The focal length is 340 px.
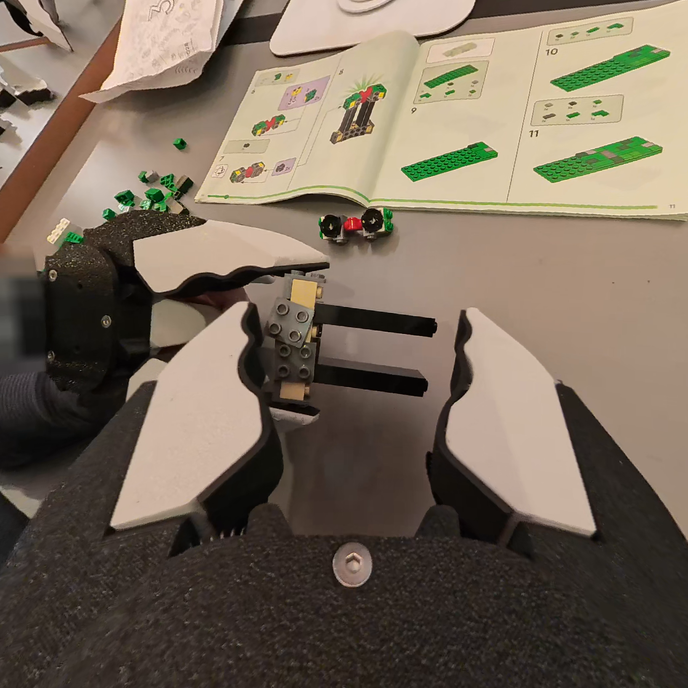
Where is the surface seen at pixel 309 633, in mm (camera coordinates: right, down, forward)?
(-4, 36, 45)

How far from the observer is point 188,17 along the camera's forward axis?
0.377 m

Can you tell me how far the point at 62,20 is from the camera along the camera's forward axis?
0.567 meters

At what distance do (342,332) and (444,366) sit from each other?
0.075 metres

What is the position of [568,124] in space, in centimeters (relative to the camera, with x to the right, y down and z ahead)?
(15.7, -15.3, 22.3)

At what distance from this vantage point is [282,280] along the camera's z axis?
0.278 metres

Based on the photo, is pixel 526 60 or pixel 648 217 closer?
pixel 648 217

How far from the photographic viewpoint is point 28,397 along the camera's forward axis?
0.799ft

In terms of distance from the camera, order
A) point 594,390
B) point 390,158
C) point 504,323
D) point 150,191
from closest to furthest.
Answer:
point 594,390 → point 504,323 → point 390,158 → point 150,191

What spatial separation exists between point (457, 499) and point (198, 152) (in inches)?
16.73

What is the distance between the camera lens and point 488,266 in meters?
0.217

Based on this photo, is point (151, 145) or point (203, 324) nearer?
point (203, 324)

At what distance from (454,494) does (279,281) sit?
0.235 meters

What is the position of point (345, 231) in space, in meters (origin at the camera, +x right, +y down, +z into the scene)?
(0.002, -0.087, 0.257)

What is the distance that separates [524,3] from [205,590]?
1.408ft

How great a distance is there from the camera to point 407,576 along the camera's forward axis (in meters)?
0.049

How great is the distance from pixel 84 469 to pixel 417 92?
0.339 meters

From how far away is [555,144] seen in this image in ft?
0.729

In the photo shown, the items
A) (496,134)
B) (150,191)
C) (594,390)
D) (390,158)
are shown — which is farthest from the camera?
(150,191)

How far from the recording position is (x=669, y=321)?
17.3cm

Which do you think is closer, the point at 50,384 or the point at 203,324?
the point at 203,324

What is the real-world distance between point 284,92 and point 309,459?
36.2 centimetres

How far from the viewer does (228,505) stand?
0.068m
